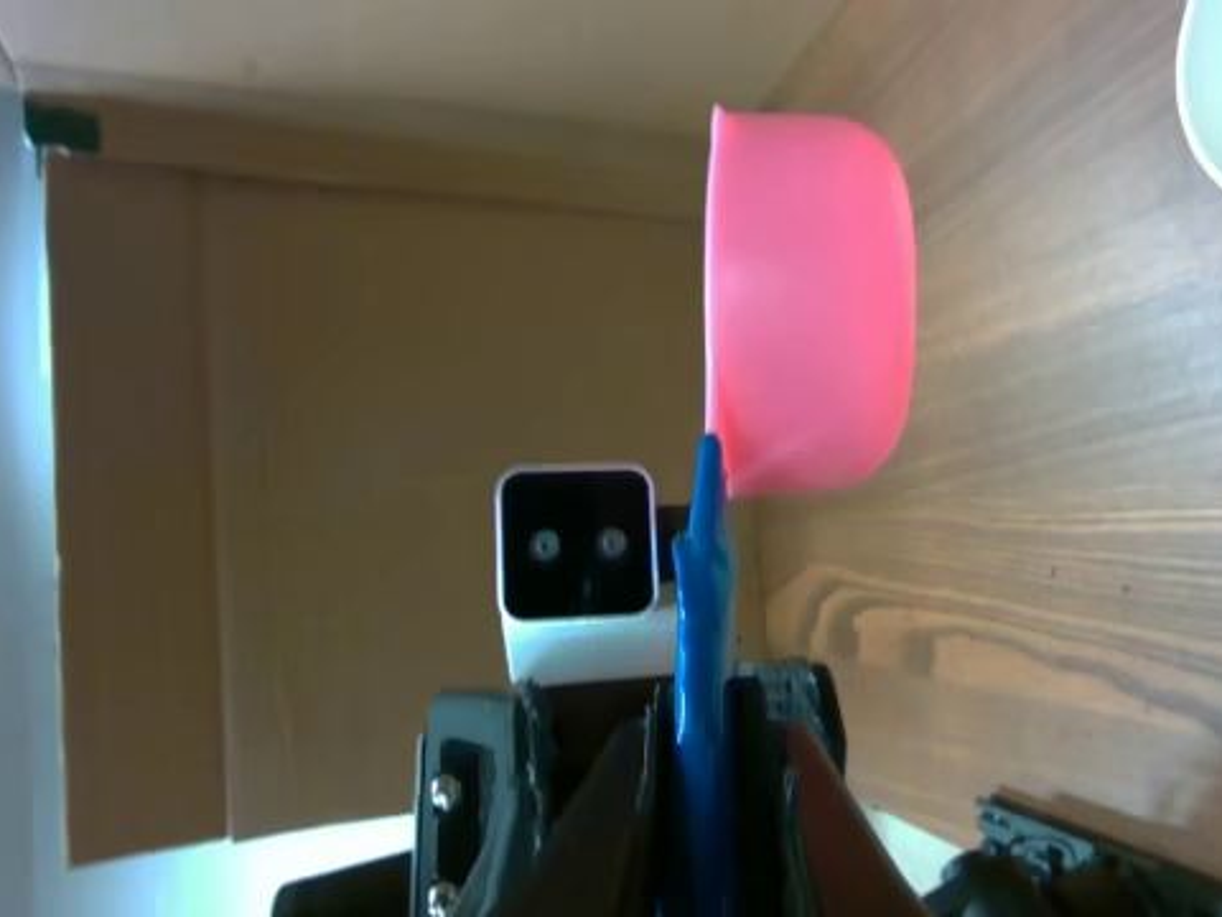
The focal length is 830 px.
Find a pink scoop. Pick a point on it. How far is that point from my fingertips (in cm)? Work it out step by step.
Where the fingertips would meet: pixel (715, 760), depth: about 9.5 cm
Pink scoop: pixel (808, 225), depth: about 12.6 cm
Ahead = object depth - fingertip depth = 12.6 - 9.5 = 3.1 cm
Right of the fingertips: about 1.4 cm
Down from the fingertips: about -7.0 cm
Total distance = sqrt(ahead^2 + right^2 + down^2) = sqrt(3.1^2 + 1.4^2 + (-7.0)^2) = 7.8 cm
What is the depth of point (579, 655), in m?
0.214
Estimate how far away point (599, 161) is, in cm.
102.7
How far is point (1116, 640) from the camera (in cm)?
54.4
